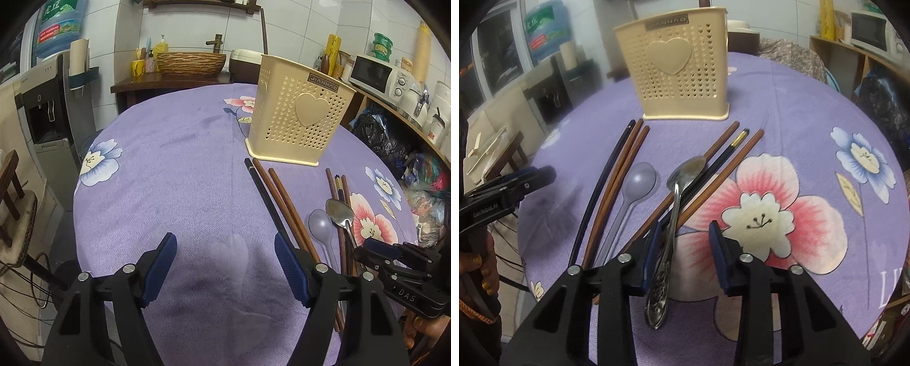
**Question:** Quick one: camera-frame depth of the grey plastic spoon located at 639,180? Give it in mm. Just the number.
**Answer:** 155

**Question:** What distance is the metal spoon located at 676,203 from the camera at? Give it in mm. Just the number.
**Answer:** 142

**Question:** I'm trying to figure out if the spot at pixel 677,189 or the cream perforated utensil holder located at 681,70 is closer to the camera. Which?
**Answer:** spot at pixel 677,189

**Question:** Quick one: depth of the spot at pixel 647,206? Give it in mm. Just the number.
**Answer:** 151

